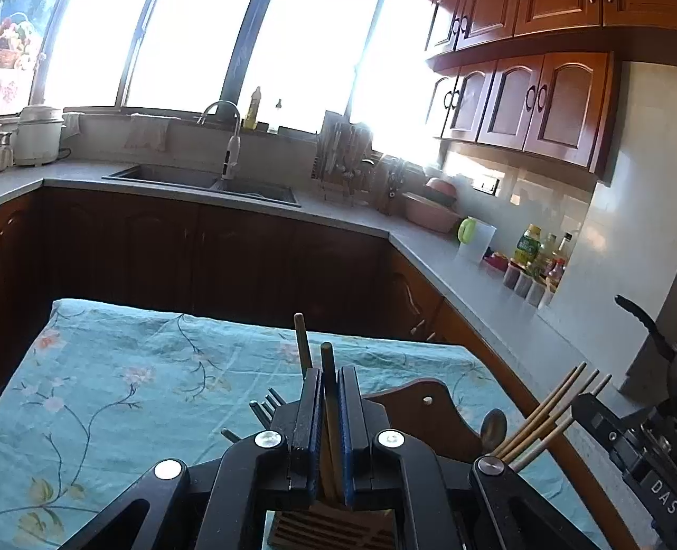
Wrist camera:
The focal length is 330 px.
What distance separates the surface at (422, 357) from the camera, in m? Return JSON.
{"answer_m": 0.559}

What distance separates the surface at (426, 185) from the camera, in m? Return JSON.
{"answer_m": 1.626}

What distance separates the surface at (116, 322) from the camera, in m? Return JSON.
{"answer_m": 0.405}

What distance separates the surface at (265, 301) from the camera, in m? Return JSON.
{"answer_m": 1.259}

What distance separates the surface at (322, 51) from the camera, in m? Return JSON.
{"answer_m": 1.534}

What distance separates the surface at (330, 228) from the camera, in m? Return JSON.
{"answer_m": 1.192}

